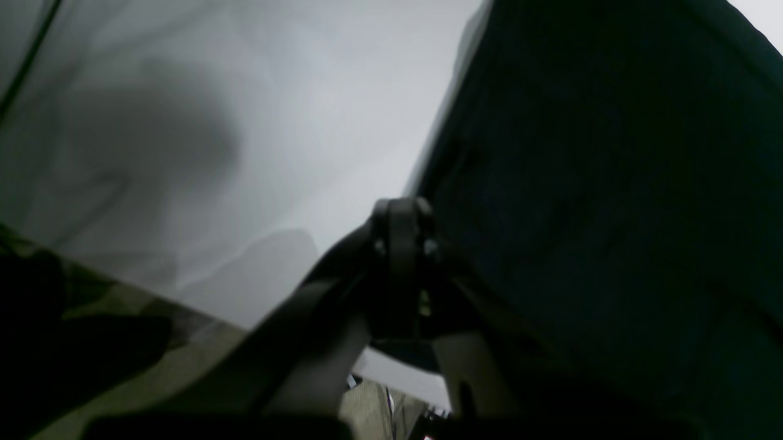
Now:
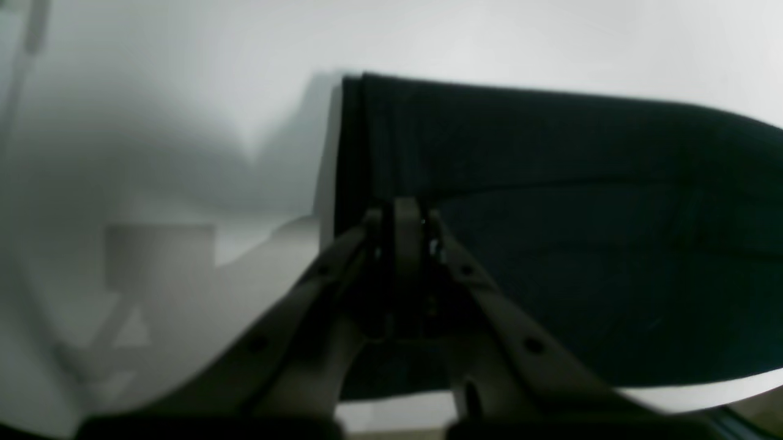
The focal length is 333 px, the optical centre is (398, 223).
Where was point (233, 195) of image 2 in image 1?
[364, 120]
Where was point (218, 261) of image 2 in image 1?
[324, 169]
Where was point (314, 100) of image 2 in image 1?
[455, 74]
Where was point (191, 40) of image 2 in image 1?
[388, 0]
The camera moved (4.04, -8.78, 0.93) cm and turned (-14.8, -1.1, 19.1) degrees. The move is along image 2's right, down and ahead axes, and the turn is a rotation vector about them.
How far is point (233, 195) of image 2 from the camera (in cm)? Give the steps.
Same point in image 1: (364, 120)
Lens distortion: small
Corrected for the turn = (364, 120) rotated by (14.8, 1.1, -19.1) degrees = (316, 36)
Parallax in y = 36 − 195 = -159 px
Pixels from centre = 36 − 223 = -187 px
Depth = (focal length × move down − pixels from centre × move ahead) ÷ parallax = (333 × (-8.78) − (-187) × 0.93) ÷ (-159) = (-2923.74 − (-173.91)) ÷ (-159) = -2749.83 ÷ (-159) = 17.3 cm
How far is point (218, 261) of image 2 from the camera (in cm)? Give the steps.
Same point in image 1: (324, 169)
Lens distortion: small
Corrected for the turn = (324, 169) rotated by (14.8, 1.1, -19.1) degrees = (296, 106)
Parallax in y = 106 − 261 = -155 px
Pixels from centre = 106 − 223 = -117 px
Depth = (focal length × move down − pixels from centre × move ahead) ÷ parallax = (333 × (-8.78) − (-117) × 0.93) ÷ (-155) = (-2923.74 − (-108.81)) ÷ (-155) = -2814.93 ÷ (-155) = 18.2 cm
